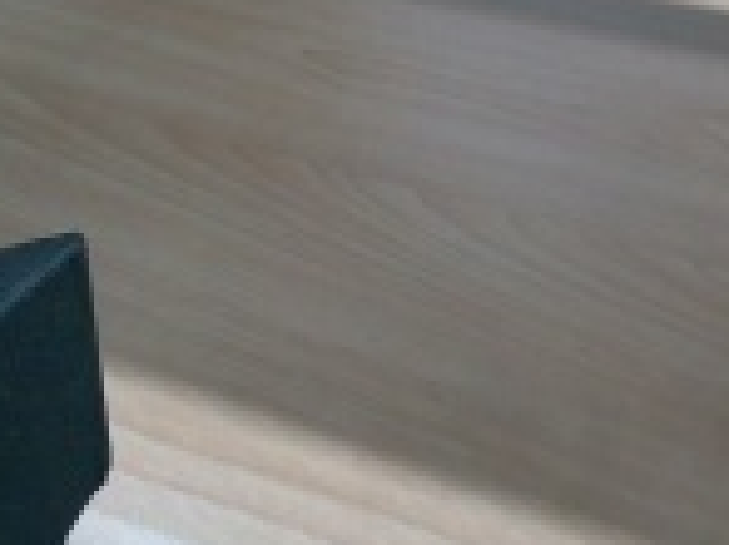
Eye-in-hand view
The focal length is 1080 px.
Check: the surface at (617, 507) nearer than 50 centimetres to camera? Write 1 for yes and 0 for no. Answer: 1
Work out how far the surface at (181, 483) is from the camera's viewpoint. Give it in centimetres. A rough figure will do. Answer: Depth: 25 centimetres.
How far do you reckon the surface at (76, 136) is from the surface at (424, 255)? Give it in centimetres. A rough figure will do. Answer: Approximately 13 centimetres.
